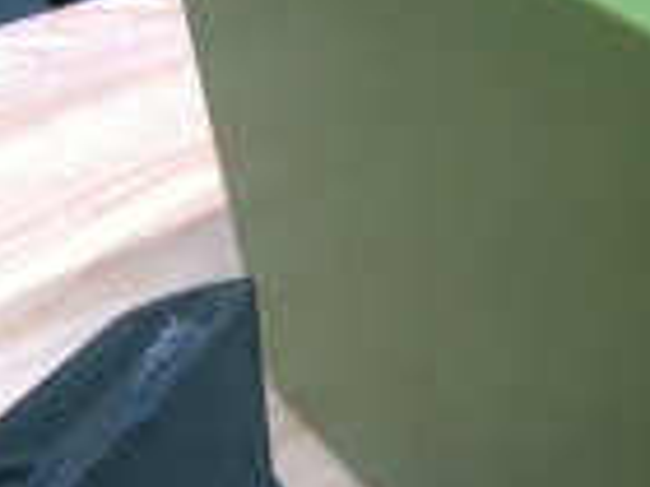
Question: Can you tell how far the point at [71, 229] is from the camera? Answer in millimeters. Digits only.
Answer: 282

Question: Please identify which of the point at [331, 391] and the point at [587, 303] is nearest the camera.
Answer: point at [587, 303]

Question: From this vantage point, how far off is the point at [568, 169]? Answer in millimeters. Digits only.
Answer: 102

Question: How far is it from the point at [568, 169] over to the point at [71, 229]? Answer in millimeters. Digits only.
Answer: 200

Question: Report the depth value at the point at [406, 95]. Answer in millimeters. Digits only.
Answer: 125

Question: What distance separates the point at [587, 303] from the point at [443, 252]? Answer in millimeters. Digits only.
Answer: 28

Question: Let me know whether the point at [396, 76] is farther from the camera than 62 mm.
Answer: Yes

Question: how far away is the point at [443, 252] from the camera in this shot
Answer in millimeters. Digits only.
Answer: 133

